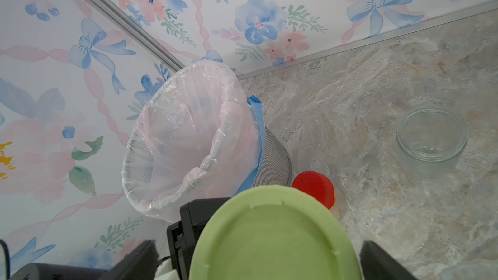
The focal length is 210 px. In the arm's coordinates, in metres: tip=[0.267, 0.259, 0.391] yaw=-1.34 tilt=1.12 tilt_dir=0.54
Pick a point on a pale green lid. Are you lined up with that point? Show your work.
Pale green lid: at (276, 255)
Going straight down, the gripper lands at: (266, 252)
Gap right in the image ≈ 0.003 m
Gap up in the image ≈ -0.001 m
Image right, in the arm's axes = (cos(yaw), sin(yaw)) = (cos(-1.34), sin(-1.34)) = (0.229, -0.973)
Image up, in the arm's axes = (-sin(yaw), cos(yaw)) = (0.973, 0.229)
Move = gap right × image right + gap up × image up = 0.003 × (0.229, -0.973) + (-0.001) × (0.973, 0.229) = (0.000, -0.003) m
New position = tip + move = (0.267, 0.259) + (0.000, -0.003) = (0.267, 0.256) m
Length of the move = √(0.000² + (-0.003)²) = 0.003 m
Lined up (within 0.02 m)? 0.003 < 0.02, so yes
